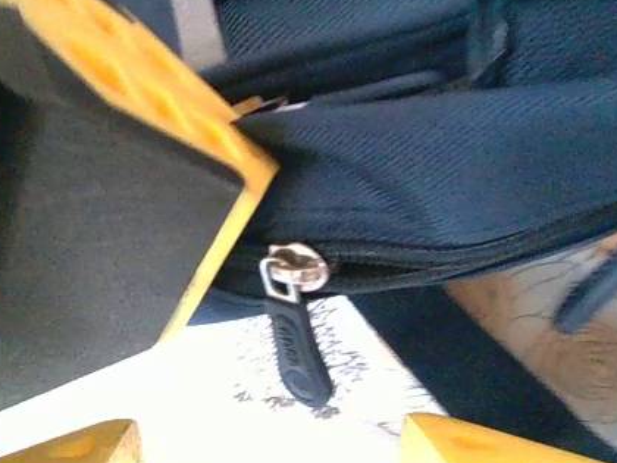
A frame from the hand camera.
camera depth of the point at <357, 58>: 12.4cm
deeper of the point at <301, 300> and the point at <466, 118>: The point at <301, 300>
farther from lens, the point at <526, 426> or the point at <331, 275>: The point at <526, 426>
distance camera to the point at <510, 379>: 15.7cm
